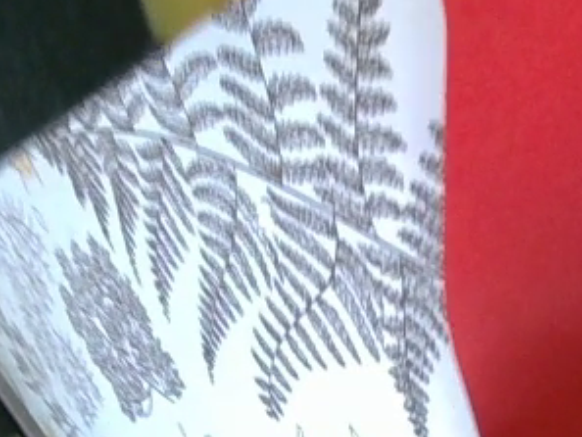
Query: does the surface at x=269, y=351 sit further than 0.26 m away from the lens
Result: No
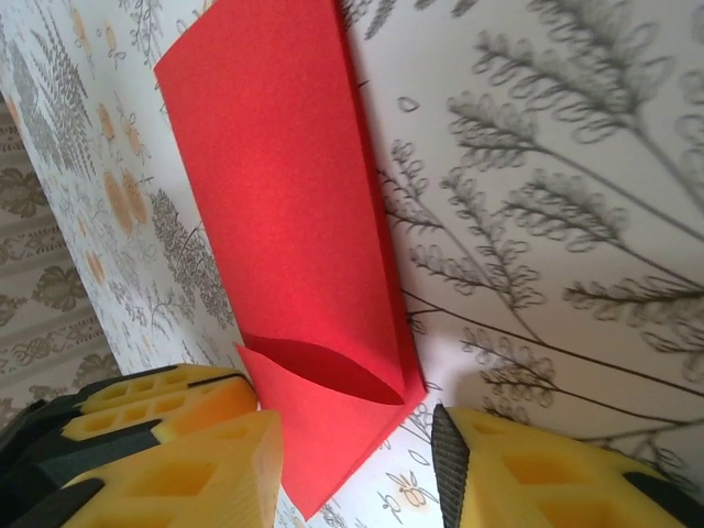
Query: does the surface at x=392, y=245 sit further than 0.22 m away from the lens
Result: No
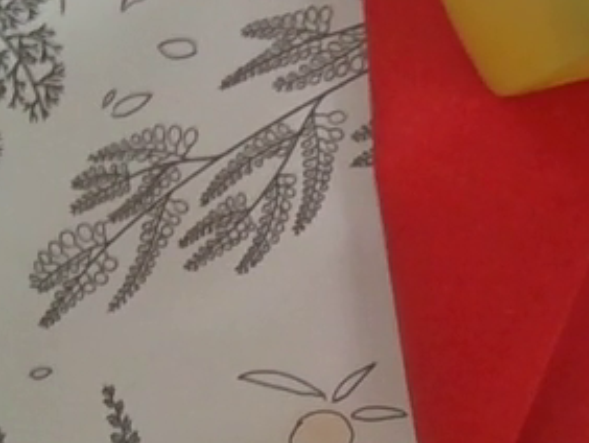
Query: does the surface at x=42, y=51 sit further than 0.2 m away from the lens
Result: No
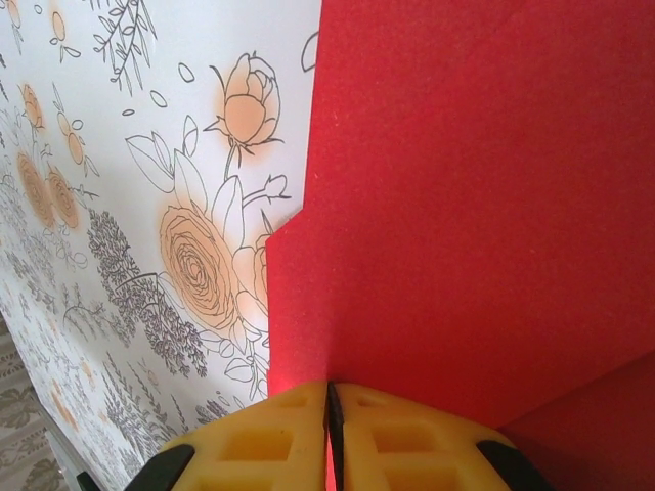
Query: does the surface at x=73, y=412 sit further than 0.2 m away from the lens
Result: Yes
